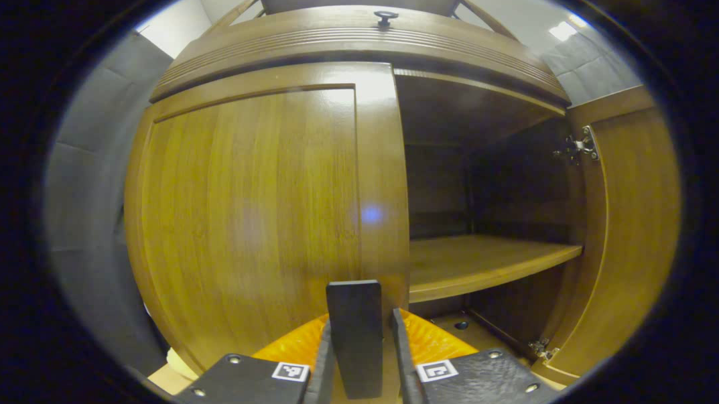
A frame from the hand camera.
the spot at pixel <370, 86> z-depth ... 153 mm
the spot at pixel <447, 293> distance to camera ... 162 mm
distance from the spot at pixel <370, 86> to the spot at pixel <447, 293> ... 211 mm
